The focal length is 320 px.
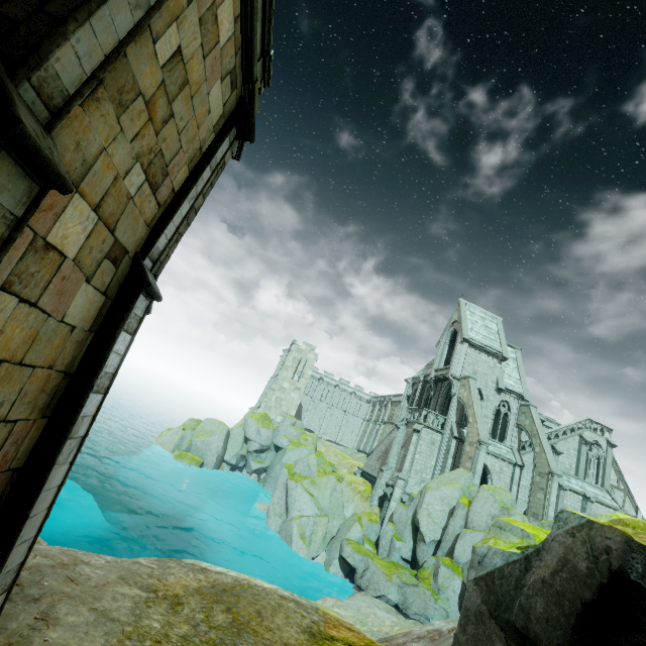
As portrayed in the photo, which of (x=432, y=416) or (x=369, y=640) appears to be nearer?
(x=369, y=640)

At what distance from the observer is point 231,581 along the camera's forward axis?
9336 millimetres

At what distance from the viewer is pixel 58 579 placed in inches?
266

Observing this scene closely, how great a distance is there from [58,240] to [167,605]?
8.39 m

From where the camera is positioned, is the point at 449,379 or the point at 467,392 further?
the point at 449,379

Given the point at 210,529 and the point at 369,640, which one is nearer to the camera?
the point at 369,640

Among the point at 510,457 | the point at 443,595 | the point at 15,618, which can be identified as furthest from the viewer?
the point at 510,457

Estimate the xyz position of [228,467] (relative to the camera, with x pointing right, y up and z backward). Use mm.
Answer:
(-12957, -19885, -44344)

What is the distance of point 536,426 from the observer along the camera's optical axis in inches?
1184

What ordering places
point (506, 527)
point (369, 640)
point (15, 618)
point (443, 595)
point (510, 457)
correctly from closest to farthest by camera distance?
point (15, 618) → point (506, 527) → point (369, 640) → point (443, 595) → point (510, 457)

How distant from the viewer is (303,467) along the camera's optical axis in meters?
31.1

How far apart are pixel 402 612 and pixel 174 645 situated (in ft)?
62.5

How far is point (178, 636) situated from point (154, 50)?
1030cm

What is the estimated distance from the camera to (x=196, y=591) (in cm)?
834

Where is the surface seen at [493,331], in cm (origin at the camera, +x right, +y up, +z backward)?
(1882, -95, -3575)

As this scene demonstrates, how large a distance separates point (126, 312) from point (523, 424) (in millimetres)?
36133

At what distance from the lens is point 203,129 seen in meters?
6.75

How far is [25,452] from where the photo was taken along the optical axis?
5.07 m

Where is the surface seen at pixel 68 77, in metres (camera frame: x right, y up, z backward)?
(-2.65, 2.55, -3.35)

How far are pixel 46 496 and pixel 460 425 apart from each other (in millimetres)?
32083

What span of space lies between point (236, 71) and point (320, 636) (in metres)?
13.7

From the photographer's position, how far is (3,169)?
9.27 ft

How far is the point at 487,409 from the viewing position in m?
32.3
